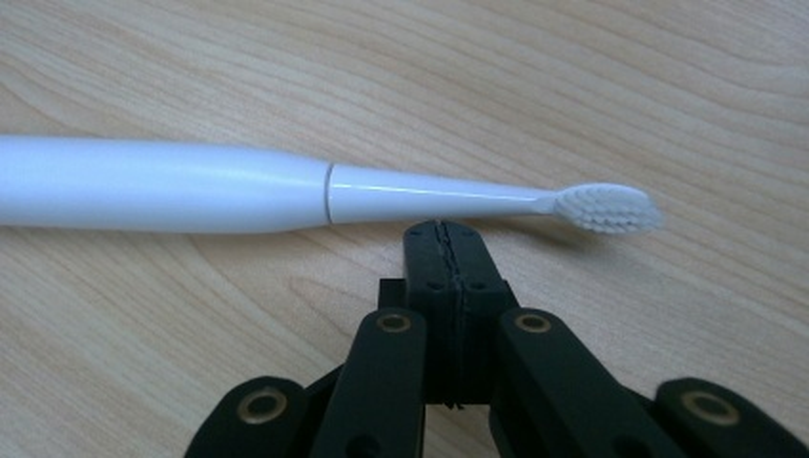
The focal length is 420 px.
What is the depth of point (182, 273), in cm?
11.9
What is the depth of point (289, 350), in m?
0.112
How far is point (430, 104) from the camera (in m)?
0.130
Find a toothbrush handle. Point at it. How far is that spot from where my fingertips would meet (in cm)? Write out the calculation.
Where the fingertips would meet: at (436, 252), depth ≈ 11.2 cm
Toothbrush handle: at (79, 184), depth ≈ 10.7 cm
Forward = object depth - fingertip depth = 10.7 - 11.2 = -0.5 cm
Right of the fingertips ≈ -9.3 cm
Down from the fingertips ≈ -1.8 cm
Total distance = √(forward² + right² + down²) = √((-0.5)² + (-9.3)² + (-1.8)²) = 9.5 cm
